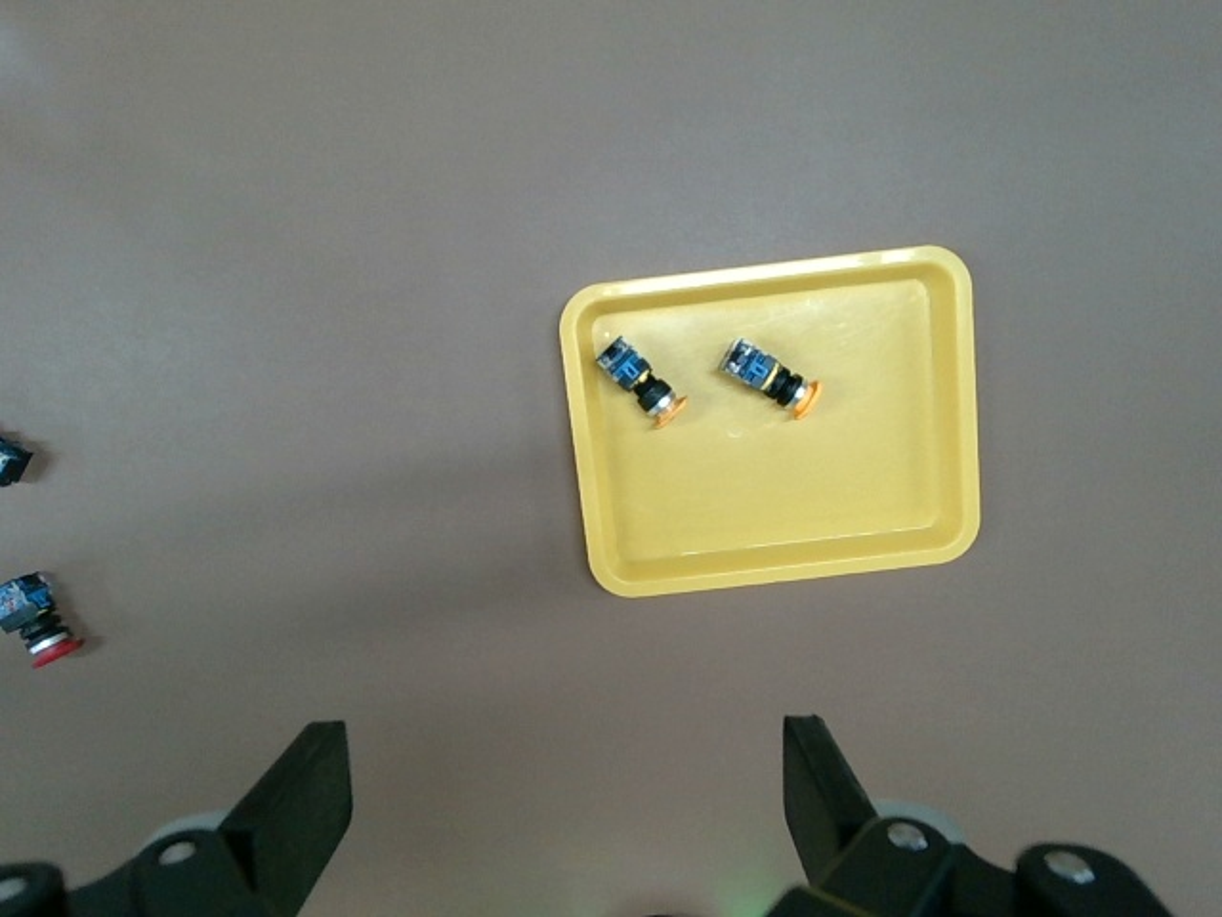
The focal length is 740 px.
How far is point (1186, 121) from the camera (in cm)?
59.1
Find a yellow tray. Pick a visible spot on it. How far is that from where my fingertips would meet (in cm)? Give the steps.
Where the fingertips would meet: pixel (566, 730), depth: about 16.4 cm
Yellow tray: pixel (745, 495), depth: about 64.7 cm
Forward = object depth - fingertip depth = 64.7 - 16.4 = 48.3 cm
Right of the fingertips: about 12.5 cm
Down from the fingertips: about -3.0 cm
Straight-line distance = sqrt(forward^2 + right^2 + down^2) = sqrt(48.3^2 + 12.5^2 + (-3.0)^2) = 50.0 cm
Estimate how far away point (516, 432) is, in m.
0.64
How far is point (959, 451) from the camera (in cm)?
62.2
